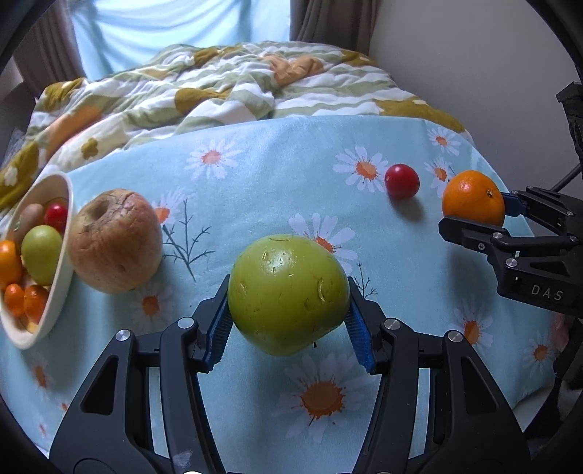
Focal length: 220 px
Estimate how far from the lens the surface at column 405, row 202 is. Reply in plain English.
=> In this image, the depth of the surface at column 405, row 202 is roughly 185mm.
Estimate how far from the lens the wrinkled red-yellow apple at column 116, row 241 is. Reply in plain English.
=> In this image, the depth of the wrinkled red-yellow apple at column 116, row 241 is roughly 94mm.
Estimate how far from the lens the green apple at column 288, row 294 is. Reply in plain English.
=> In this image, the depth of the green apple at column 288, row 294 is roughly 76mm.
